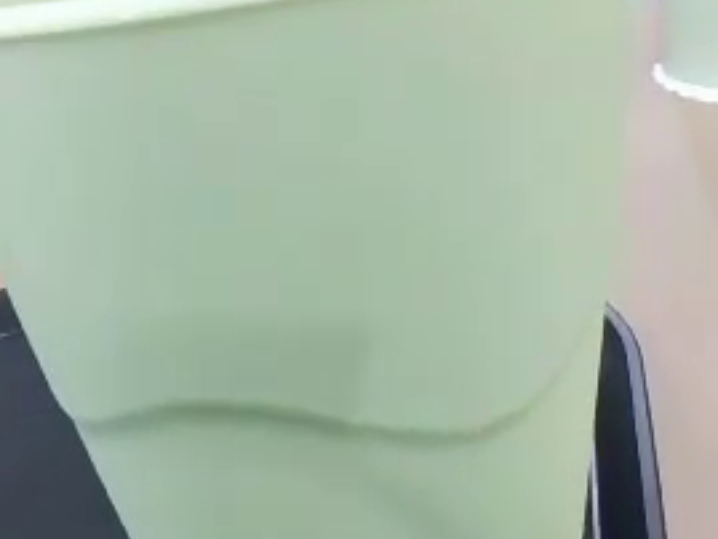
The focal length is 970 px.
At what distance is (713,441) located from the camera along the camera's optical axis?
25.1 cm

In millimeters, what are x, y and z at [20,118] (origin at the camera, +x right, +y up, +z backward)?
(-30, 14, -82)

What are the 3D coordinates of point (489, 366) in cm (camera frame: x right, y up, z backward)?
(1.4, -1.0, -10.0)

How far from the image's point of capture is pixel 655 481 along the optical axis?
22.0cm

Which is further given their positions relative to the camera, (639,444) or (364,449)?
(639,444)

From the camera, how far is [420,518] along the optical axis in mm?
107

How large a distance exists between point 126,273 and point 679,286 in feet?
0.88

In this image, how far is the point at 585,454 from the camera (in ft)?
0.42

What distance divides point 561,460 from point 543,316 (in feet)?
0.09

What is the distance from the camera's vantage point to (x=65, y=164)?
8.3 cm

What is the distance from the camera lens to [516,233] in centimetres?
9.3

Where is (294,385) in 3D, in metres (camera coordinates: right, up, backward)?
(-0.006, -0.011, -0.094)

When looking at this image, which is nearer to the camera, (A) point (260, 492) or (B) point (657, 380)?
(A) point (260, 492)

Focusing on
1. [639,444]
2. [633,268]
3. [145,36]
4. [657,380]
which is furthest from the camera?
[633,268]

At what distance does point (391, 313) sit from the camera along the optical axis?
0.09m

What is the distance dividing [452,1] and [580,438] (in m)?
0.07

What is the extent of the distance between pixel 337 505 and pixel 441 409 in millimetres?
16

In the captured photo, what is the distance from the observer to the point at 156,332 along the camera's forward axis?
9.2 centimetres

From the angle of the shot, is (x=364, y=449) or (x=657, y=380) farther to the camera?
(x=657, y=380)

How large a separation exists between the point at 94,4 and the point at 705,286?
28.2cm

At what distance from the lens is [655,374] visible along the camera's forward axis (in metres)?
0.28

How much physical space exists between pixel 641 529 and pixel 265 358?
14.7 centimetres

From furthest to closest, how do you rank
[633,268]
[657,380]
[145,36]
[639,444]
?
[633,268]
[657,380]
[639,444]
[145,36]
